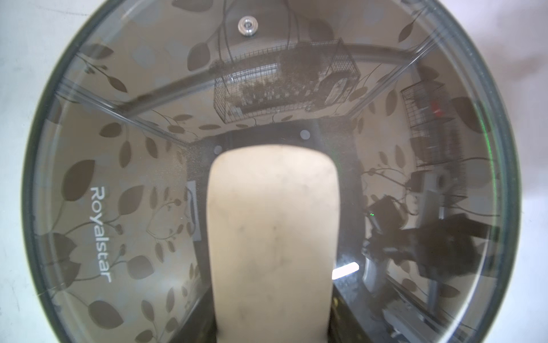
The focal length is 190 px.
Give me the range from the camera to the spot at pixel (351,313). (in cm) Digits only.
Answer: 6.9
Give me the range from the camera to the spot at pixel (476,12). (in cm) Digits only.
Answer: 21.9
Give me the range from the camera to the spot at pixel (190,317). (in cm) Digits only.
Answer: 6.7
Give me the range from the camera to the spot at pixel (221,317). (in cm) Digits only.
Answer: 6.7
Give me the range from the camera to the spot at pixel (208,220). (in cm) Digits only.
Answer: 6.3
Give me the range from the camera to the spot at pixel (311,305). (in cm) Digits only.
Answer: 6.6
